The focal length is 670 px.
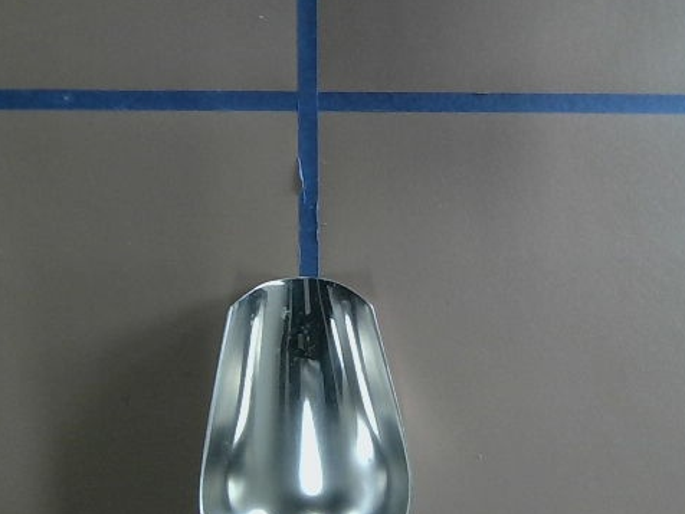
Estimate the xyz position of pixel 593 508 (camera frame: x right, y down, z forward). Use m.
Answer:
(0.133, 0.134, 0.342)

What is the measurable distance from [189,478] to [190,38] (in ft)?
0.726

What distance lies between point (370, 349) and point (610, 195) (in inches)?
5.83

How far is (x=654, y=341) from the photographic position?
0.340 meters

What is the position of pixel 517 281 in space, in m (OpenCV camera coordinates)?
(0.091, 0.013, 0.340)

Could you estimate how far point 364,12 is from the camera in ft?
1.107

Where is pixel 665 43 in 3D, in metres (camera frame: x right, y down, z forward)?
(0.167, -0.110, 0.337)

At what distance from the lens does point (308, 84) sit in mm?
338

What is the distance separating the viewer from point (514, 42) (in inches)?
13.29

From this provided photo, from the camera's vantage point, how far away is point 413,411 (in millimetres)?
342

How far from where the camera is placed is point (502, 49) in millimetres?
338

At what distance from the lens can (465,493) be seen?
0.342m

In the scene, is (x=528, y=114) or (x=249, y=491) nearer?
(x=249, y=491)

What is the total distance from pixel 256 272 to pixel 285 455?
9.1 cm

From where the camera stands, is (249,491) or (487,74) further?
(487,74)

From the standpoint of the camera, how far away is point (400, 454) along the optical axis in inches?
12.36

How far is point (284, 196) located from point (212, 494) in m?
0.147

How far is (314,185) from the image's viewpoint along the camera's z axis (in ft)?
1.112

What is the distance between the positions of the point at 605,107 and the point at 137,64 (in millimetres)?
237

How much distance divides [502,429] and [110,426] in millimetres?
201
